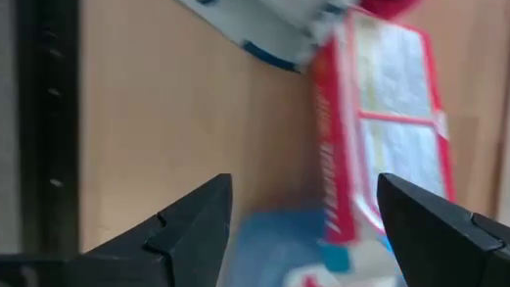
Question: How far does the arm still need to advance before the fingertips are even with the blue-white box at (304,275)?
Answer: Along the gripper's pointing direction, the blue-white box at (304,275) lies ahead of the fingertips by 1.5 centimetres.

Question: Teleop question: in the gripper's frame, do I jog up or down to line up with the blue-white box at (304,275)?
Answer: To aim directly at the blue-white box at (304,275), the end effector must shift, in its own frame, down.

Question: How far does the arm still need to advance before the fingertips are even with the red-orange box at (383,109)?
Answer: Along the gripper's pointing direction, the red-orange box at (383,109) lies ahead of the fingertips by 5.1 centimetres.

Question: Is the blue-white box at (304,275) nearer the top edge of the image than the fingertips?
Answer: No.

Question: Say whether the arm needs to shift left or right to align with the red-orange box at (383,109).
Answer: Relative to my fingers, the red-orange box at (383,109) is on my right.

